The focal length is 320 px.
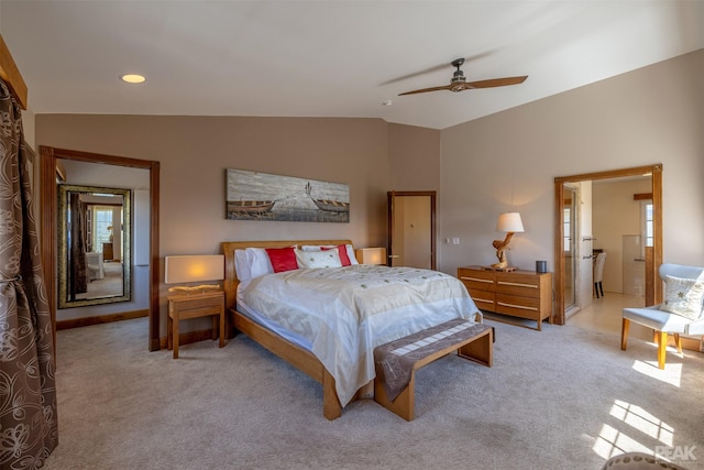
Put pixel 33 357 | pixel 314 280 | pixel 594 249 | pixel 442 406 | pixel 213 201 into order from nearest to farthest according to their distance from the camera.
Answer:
pixel 33 357 → pixel 442 406 → pixel 314 280 → pixel 213 201 → pixel 594 249

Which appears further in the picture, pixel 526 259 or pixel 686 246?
pixel 526 259

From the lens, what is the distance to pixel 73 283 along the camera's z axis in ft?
14.9

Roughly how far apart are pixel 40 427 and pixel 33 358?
346 mm

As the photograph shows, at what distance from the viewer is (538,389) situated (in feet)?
8.64

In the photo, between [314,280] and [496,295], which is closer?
[314,280]

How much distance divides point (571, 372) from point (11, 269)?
160 inches

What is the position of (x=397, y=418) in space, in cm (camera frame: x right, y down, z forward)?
(31, 126, 222)

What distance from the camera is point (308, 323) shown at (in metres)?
2.62

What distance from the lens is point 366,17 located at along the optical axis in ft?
7.76

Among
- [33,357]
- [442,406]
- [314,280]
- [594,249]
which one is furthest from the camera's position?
[594,249]

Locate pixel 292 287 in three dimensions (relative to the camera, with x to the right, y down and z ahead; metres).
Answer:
(-0.57, 0.50, 3.05)

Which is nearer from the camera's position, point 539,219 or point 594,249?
point 539,219

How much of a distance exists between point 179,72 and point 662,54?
16.3 ft

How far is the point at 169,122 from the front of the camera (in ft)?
12.3

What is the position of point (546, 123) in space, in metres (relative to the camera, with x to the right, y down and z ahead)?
(2.79, -1.59, 4.63)

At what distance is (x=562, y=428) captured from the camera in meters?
2.10

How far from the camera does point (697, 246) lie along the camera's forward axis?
3484mm

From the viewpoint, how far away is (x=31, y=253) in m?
1.73

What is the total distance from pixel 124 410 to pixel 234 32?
111 inches

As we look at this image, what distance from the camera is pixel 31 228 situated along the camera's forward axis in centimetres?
174

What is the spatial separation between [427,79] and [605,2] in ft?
5.25

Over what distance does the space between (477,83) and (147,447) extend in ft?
12.6
